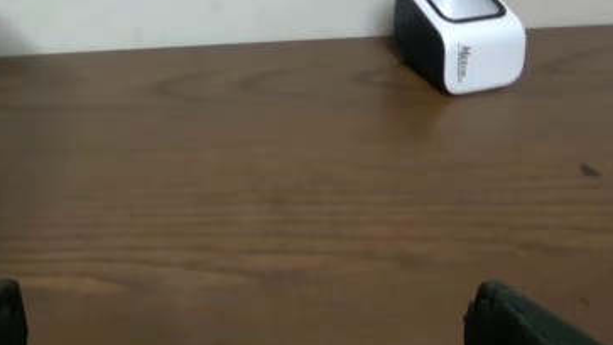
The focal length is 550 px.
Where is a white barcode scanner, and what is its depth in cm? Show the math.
Location: (461, 38)
Opposite edges: (394, 30), (524, 30)
Size in pixels = 524 - 394 = 130 px
Real size ≈ 12.4 cm
Depth = focal length · real size / size in pixels = 550 · 12.4 / 130 = 52.5 cm
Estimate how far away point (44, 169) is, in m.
0.425
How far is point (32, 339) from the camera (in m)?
0.291
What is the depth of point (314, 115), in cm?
48.4
